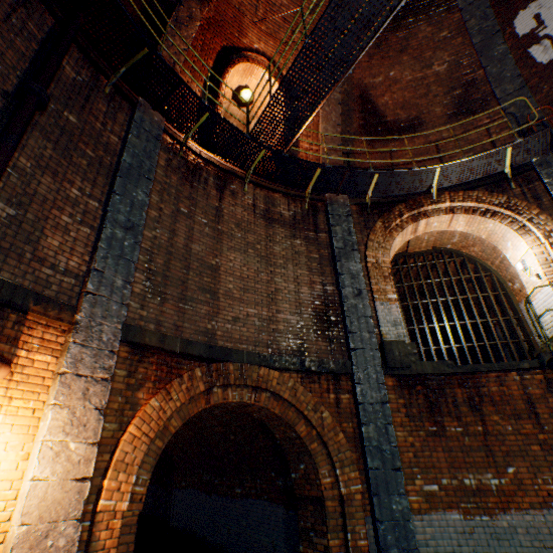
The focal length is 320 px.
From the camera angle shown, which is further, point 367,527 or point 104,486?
point 367,527

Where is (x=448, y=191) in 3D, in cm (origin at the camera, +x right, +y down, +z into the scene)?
(489, -241, 952)

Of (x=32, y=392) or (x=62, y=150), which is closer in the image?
(x=32, y=392)

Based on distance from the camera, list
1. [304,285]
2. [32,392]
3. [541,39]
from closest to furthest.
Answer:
1. [32,392]
2. [304,285]
3. [541,39]

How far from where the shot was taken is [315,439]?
6186 mm

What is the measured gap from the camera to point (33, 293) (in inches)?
153

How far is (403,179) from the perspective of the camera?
923cm

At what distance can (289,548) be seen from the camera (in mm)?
7128

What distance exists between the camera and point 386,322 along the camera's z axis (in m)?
7.75

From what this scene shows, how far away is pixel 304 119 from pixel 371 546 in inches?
336

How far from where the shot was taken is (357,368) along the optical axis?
6981 mm

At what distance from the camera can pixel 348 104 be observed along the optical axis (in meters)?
10.9

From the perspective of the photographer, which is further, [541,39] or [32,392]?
[541,39]

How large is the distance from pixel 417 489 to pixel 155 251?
6.68m

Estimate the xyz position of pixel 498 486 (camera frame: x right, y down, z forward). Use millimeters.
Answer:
(4128, 3933, 6199)

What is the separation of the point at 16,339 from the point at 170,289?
2.53 metres

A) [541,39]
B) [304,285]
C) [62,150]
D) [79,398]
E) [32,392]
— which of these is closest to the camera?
[32,392]

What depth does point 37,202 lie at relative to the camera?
14.2 ft

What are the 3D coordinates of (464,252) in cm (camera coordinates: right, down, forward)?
(638, -79, 1141)

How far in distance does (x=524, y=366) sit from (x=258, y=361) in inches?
219

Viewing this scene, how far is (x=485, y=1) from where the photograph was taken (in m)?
9.83

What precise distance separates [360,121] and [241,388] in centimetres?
931

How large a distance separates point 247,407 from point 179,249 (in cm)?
345
